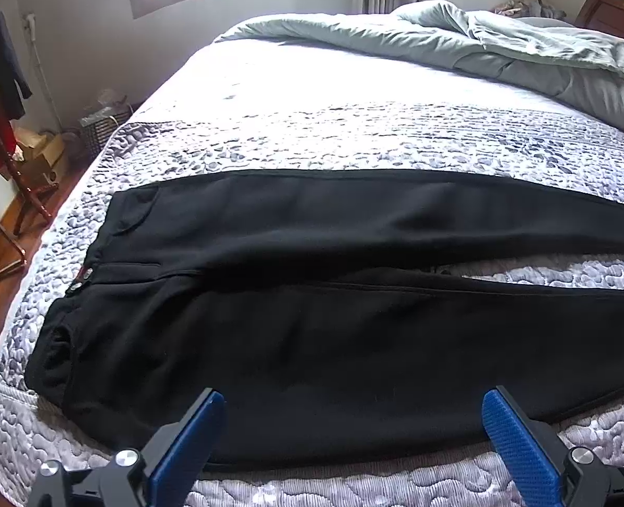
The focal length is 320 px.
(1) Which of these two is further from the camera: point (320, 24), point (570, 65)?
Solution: point (320, 24)
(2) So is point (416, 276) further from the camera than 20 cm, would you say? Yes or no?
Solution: yes
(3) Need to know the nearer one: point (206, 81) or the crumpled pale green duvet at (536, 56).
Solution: the crumpled pale green duvet at (536, 56)
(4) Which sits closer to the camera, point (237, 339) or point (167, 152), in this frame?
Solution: point (237, 339)
